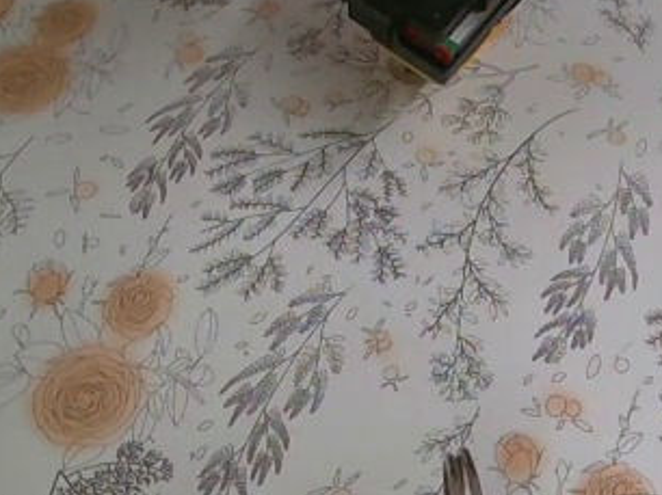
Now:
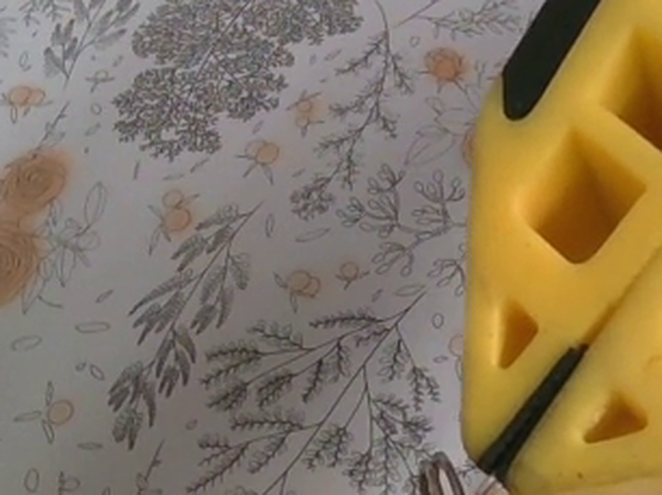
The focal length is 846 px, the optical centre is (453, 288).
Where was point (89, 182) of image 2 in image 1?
[115, 23]
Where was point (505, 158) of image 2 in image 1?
moved
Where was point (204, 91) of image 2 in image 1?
out of view
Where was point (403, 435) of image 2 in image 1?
[374, 218]
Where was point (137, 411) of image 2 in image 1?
[150, 192]
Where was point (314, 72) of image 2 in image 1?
out of view
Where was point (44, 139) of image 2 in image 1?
out of view
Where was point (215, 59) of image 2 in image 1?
out of view
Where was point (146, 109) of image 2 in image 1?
out of view
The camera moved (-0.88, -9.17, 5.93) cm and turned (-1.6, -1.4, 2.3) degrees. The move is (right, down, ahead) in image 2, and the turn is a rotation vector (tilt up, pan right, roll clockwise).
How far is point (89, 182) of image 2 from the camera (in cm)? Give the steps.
Match in image 1: (115, 23)
Lens distortion: small
Without the rotation = (115, 23) rotated by (1.6, 1.4, -2.3) degrees = (125, 13)
Parallax in y = 13 − 182 = -169 px
Pixels from centre = 13 − 288 = -275 px
Depth = (focal length × move down − pixels from centre × move ahead) ÷ parallax = (846 × (-9.17) − (-275) × 5.93) ÷ (-169) = (-7757.82 − (-1630.75)) ÷ (-169) = -6127.07 ÷ (-169) = 36.3 cm
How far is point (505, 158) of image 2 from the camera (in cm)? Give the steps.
Match in image 1: it moved, so can't triangulate
Estimated depth ≈ 8.5 cm
